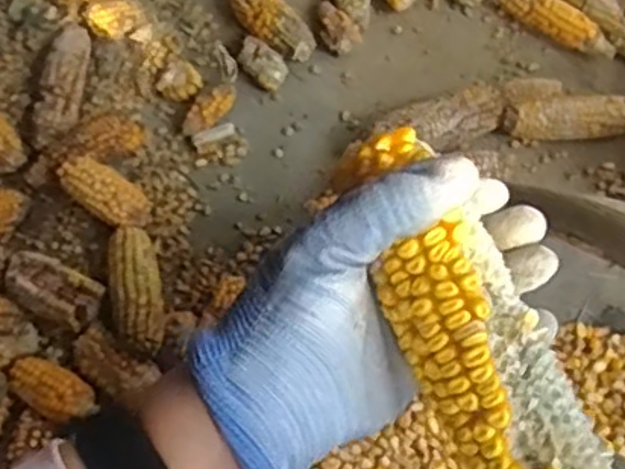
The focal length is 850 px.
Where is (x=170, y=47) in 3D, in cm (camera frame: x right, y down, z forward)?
(-16.1, -21.2, 96.1)

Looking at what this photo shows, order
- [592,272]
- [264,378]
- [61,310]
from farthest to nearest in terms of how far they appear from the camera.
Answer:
1. [61,310]
2. [592,272]
3. [264,378]

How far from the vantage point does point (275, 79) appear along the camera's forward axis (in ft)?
2.989

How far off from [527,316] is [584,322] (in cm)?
40.3

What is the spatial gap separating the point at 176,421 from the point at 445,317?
0.098 metres

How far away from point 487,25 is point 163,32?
0.368 m

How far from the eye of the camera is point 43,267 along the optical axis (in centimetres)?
78.8

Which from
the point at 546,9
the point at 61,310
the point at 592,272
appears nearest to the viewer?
the point at 592,272

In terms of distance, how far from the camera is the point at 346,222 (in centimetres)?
29.1

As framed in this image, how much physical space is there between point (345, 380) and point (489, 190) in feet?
0.322

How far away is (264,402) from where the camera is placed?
29.3 centimetres

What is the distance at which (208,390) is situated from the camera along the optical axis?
0.949 ft

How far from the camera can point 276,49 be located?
0.916m

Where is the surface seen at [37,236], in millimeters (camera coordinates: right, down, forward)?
(-274, 1, 852)

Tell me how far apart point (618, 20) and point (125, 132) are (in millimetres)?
531

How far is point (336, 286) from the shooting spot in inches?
11.51

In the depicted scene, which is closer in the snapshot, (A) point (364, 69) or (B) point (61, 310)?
(B) point (61, 310)

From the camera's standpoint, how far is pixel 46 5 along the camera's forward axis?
98.9cm

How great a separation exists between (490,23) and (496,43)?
2.6 centimetres

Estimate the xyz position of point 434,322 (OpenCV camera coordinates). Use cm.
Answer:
(4.3, 3.1, 29.9)

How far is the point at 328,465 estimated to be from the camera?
24.72 inches

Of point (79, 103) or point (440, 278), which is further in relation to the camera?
point (79, 103)

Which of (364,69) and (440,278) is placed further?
(364,69)
